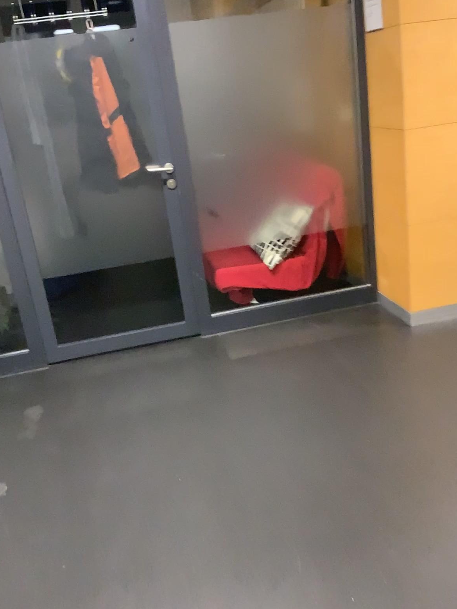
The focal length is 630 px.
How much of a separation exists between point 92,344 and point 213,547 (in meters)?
1.90

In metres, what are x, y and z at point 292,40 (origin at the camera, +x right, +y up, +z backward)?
(0.35, 1.45, -3.39)

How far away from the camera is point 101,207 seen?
3484 millimetres

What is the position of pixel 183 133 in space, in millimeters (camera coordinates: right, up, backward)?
(-244, 934, -3414)

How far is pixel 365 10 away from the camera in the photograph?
330 centimetres

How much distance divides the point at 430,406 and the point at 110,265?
1913mm

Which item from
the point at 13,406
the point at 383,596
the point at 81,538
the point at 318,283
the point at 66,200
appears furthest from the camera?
the point at 318,283

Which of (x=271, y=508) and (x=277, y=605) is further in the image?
(x=271, y=508)

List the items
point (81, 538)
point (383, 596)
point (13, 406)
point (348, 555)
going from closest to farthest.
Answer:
point (383, 596) → point (348, 555) → point (81, 538) → point (13, 406)

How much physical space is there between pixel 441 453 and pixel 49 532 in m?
1.45

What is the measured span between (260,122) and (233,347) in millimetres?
1276

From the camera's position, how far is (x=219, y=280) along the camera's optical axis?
379 cm

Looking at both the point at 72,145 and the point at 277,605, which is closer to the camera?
the point at 277,605

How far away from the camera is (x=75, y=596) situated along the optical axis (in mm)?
1917

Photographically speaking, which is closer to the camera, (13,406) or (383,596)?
(383,596)

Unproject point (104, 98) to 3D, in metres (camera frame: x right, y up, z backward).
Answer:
(-0.65, 1.09, -3.31)

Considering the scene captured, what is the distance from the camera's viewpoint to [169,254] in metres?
3.68

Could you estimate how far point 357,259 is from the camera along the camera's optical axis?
13.2 feet

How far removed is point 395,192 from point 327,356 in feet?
3.21

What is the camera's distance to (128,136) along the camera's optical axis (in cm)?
340

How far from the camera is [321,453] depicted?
97.0 inches

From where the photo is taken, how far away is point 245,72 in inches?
133

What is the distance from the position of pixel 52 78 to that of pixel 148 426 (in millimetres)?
1850
